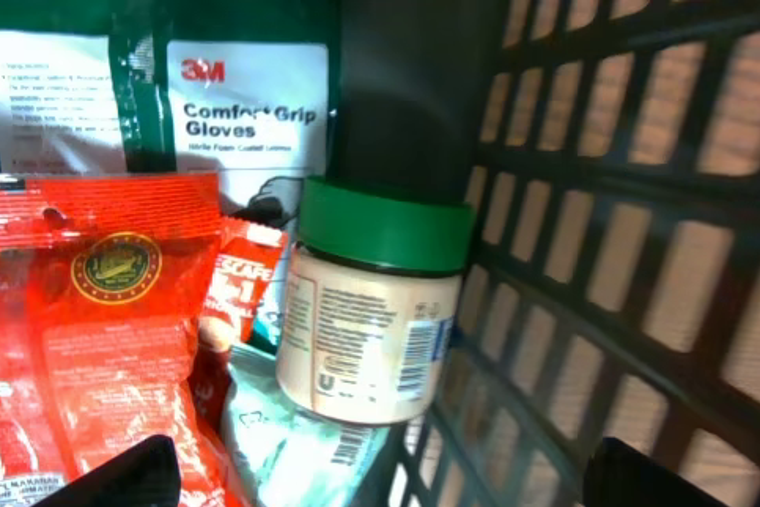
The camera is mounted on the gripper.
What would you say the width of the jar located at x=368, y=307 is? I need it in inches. 2.5 in
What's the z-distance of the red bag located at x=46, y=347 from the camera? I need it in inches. 6.9 in
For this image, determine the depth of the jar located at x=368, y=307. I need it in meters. 0.178 m
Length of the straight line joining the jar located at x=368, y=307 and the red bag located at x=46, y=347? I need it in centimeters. 11.2 cm
